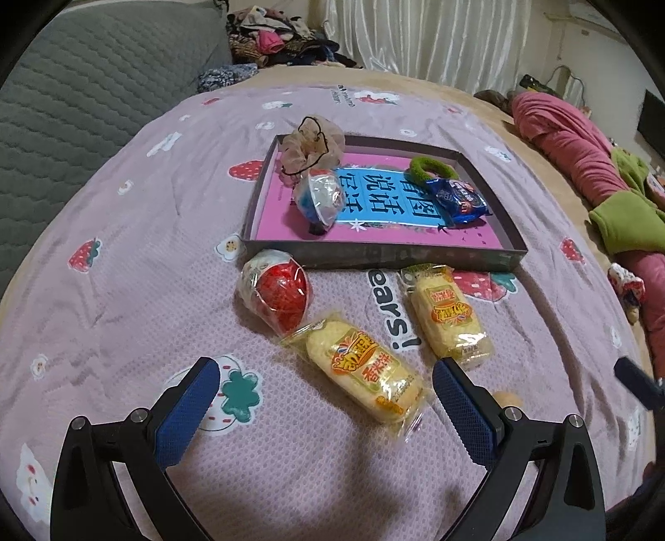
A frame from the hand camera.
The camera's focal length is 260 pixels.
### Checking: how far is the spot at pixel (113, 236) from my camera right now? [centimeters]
23.3 centimeters

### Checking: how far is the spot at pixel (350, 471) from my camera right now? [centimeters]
13.0 centimeters

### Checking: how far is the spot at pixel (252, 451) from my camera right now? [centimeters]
13.5 centimeters

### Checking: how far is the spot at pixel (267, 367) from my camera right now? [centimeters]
17.2 centimeters

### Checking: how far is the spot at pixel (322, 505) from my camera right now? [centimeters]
11.5 centimeters

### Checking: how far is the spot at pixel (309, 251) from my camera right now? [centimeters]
21.8 centimeters

